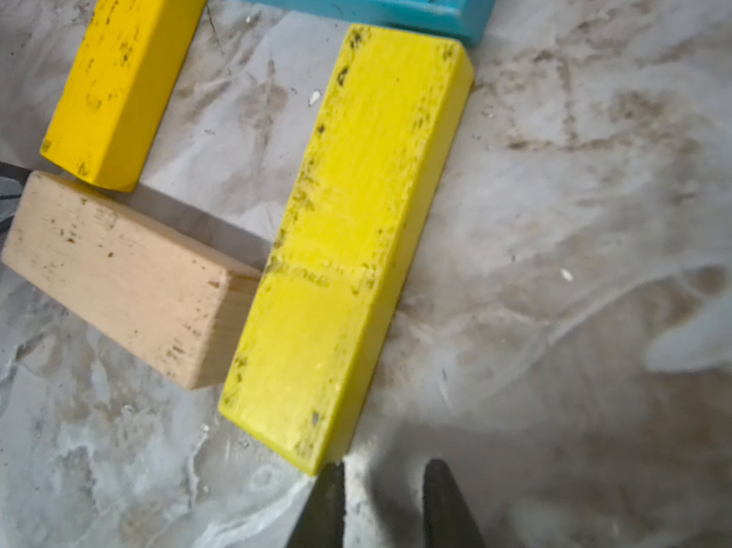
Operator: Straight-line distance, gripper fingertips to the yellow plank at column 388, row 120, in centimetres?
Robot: 7.2 centimetres
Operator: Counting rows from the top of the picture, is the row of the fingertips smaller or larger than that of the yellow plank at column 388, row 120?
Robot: larger
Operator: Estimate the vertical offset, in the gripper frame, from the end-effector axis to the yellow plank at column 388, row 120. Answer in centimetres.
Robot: 6.2 centimetres up
